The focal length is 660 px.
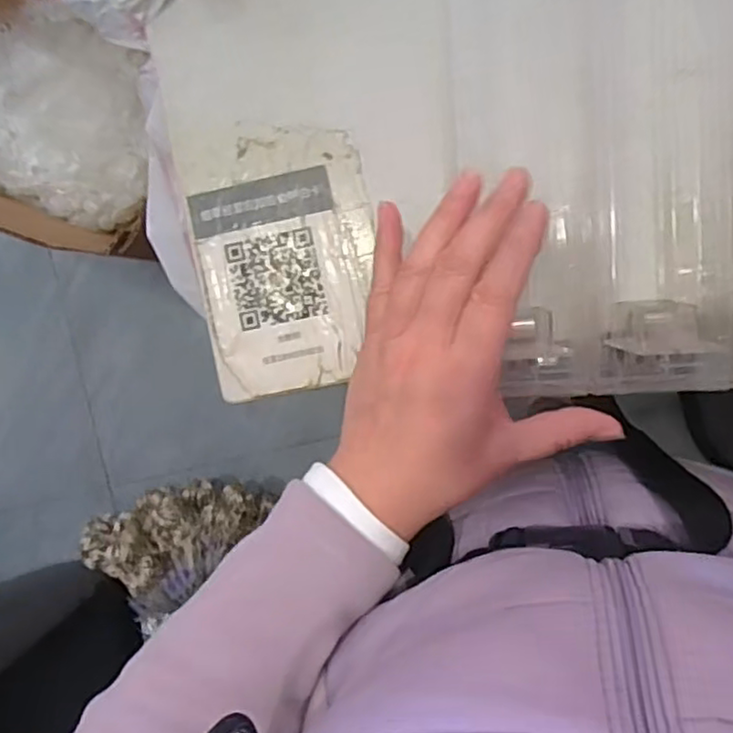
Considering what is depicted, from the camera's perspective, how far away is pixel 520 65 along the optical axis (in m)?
0.34

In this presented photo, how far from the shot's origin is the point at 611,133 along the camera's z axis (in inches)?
13.21

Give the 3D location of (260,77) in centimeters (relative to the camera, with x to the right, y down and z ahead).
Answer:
(-5.6, -15.1, 34.5)

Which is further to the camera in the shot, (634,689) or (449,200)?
(449,200)

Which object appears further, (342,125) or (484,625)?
(342,125)

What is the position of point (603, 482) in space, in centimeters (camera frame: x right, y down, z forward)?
(12.8, 6.3, 35.8)

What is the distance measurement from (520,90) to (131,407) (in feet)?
3.57

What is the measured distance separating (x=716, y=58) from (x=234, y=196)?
25.4cm

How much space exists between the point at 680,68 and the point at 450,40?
11.6cm

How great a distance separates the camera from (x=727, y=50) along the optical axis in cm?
32.8

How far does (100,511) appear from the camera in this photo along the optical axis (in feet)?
4.13

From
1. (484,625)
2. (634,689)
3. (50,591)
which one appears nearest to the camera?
(634,689)

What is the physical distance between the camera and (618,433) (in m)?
0.30

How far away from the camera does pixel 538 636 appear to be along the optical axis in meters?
0.23

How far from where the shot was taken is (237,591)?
0.991 ft

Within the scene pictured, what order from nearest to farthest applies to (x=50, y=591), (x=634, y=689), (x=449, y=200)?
(x=634, y=689), (x=449, y=200), (x=50, y=591)

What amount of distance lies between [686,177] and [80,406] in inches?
46.00

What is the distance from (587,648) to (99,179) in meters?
0.79

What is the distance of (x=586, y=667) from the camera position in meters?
0.21

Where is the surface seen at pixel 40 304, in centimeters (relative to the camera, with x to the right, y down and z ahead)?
(-60.4, -11.4, 122.0)

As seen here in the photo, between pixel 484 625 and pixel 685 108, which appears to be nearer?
pixel 484 625

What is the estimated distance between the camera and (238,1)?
0.34 metres

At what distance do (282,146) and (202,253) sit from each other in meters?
0.07
